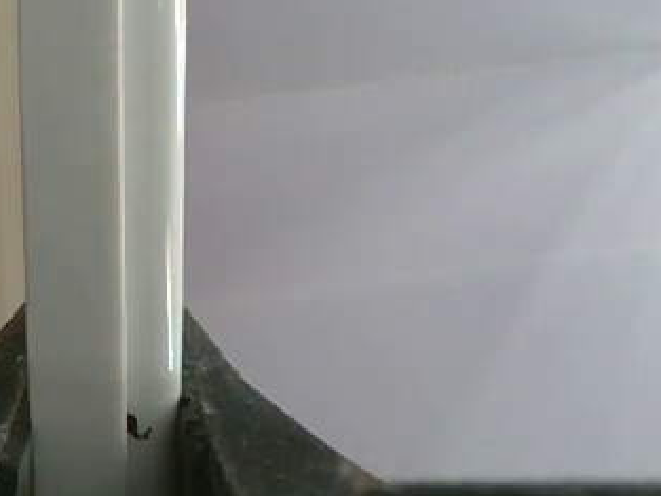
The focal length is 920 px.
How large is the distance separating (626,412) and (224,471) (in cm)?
91.2

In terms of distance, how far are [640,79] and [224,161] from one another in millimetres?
468

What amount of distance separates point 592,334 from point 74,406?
0.923 m

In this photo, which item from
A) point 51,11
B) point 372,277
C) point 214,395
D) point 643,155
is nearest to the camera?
point 51,11

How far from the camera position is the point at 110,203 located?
3.31 inches

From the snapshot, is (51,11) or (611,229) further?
(611,229)

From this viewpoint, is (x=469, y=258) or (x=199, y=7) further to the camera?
(x=469, y=258)

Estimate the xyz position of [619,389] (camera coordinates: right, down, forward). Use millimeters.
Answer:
(264, 132, 947)

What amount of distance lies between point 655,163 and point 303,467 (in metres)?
1.030

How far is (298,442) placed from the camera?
0.091 metres

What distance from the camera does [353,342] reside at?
0.949 m

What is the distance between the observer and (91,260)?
0.085 metres

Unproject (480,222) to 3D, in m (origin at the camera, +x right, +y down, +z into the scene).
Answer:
(0.150, -0.028, 1.012)

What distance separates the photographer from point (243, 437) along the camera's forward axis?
9.0 cm

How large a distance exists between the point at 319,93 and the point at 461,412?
1.266 ft

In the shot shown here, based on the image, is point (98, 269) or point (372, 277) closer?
point (98, 269)

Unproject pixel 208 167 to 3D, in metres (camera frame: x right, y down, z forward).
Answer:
(-0.138, -0.090, 1.019)

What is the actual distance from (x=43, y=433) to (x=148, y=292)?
1.8cm

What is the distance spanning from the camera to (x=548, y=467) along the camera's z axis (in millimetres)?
912

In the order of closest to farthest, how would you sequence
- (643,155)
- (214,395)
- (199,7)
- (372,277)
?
(214,395)
(199,7)
(372,277)
(643,155)

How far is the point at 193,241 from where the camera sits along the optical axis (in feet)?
3.225

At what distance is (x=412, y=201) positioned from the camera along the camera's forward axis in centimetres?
101.8

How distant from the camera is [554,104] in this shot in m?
1.077
